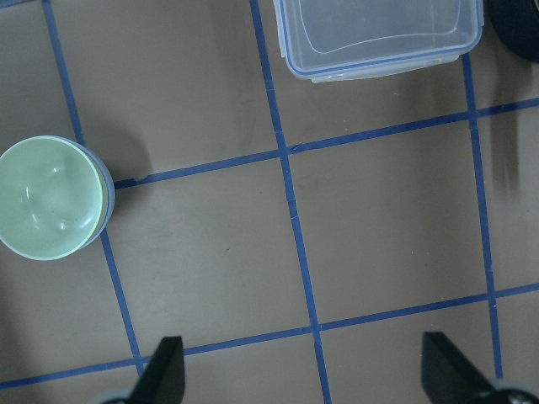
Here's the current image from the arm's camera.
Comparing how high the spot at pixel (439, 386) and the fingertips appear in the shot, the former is lower.
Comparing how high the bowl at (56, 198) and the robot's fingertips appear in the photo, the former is higher.
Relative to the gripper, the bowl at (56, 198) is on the left.
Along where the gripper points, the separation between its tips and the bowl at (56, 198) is 329 millimeters.
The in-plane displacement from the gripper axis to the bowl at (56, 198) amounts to 280 millimeters to the left and 33 millimeters up.
